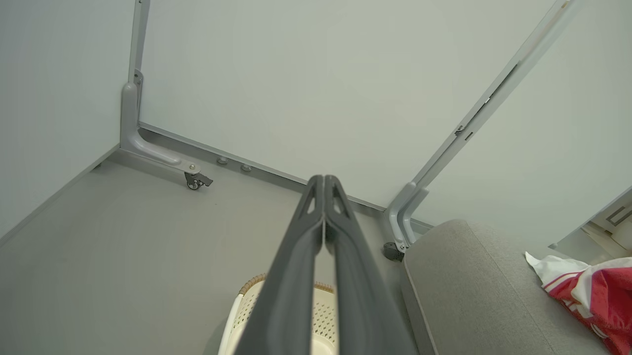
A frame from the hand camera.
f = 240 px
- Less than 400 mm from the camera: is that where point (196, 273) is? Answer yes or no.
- no
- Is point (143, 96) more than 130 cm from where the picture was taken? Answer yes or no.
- no
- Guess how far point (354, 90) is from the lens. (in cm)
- 71.4 cm
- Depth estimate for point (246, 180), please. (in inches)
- 34.0 in
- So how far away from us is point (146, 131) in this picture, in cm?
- 77.0 cm
